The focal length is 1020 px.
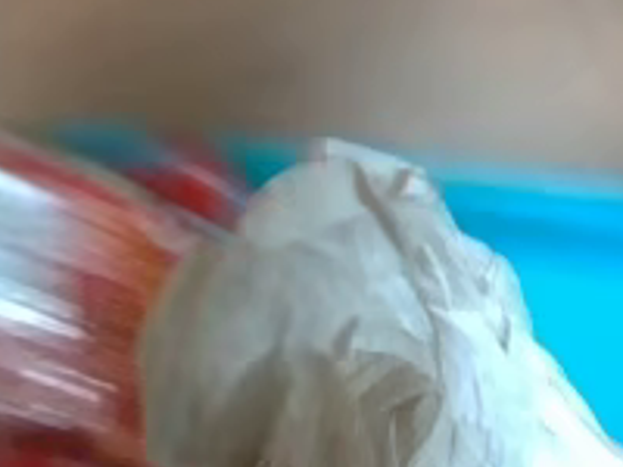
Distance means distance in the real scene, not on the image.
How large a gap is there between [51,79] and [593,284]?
5.34 inches

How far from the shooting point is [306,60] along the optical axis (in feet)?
0.781

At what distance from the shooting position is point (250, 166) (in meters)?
0.230

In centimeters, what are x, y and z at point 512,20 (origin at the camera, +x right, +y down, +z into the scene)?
(4.8, -5.1, 23.8)

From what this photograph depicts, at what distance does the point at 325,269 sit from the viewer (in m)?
0.137

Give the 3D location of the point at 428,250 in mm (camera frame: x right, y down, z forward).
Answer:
(16, 2, 141)

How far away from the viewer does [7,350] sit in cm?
21.4

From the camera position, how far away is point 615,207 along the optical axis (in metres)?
0.233

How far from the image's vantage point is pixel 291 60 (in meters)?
0.238

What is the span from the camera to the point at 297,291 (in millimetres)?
135

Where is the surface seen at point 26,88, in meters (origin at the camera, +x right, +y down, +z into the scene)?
(-0.066, -0.034, 0.238)

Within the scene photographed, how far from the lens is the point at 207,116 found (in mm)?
238

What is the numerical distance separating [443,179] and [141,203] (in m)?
0.071

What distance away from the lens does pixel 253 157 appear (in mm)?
233

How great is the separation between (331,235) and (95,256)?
0.266ft
